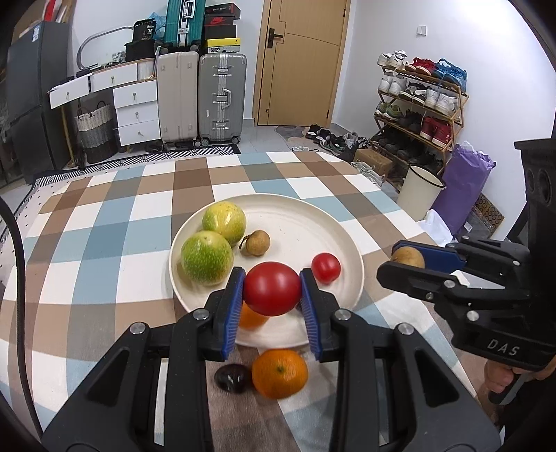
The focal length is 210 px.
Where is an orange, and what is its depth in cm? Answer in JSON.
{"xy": [278, 372], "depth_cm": 11.5}
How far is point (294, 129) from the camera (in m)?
2.044
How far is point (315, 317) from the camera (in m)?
0.081
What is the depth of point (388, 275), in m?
0.117
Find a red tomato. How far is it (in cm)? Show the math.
Pixel: (271, 286)
Edges: (272, 261), (272, 316)
Apparent size = 316 - 261 = 55 px
True size: about 3.0 cm
Depth = focal length * true size / apparent size = 210 * 3.0 / 55 = 11.5 cm
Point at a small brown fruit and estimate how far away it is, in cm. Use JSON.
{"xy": [406, 255], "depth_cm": 12.3}
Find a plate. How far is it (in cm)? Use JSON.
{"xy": [302, 231], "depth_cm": 27.0}
